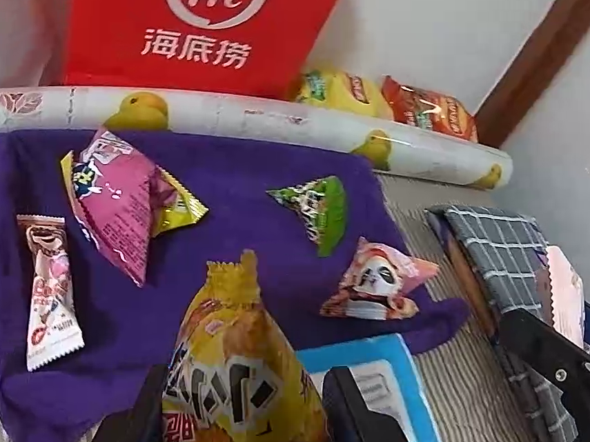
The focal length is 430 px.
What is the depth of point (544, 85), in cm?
56.0
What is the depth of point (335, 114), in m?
0.399
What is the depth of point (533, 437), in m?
0.333
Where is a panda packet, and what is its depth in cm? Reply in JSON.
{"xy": [377, 284], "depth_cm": 30.2}
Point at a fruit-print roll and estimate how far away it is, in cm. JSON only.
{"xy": [50, 112], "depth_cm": 28.5}
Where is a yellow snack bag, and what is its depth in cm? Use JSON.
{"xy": [243, 398], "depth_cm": 8.9}
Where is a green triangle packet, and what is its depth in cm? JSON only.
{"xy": [319, 208], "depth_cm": 34.5}
